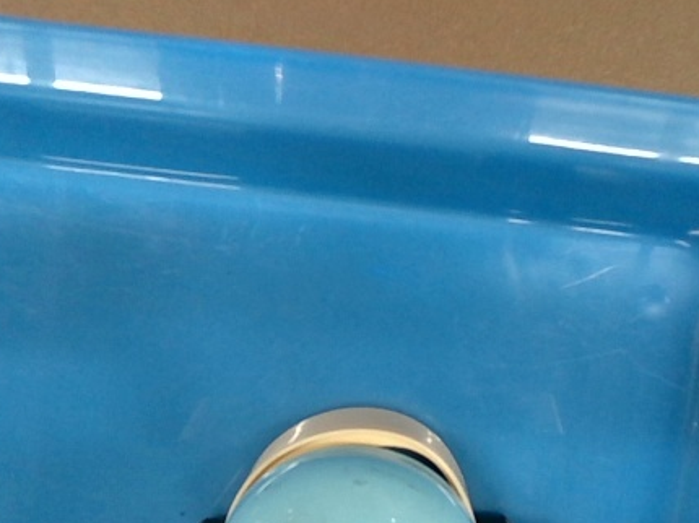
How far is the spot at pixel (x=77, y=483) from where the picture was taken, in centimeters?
15.4 cm
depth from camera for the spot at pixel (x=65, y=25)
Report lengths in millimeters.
117 mm
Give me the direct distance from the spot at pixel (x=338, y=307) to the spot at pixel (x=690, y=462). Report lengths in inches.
3.5 in
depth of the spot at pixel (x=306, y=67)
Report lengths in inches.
4.5 in
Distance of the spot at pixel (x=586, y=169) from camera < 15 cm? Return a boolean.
True
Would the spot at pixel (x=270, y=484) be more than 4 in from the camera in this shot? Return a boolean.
True
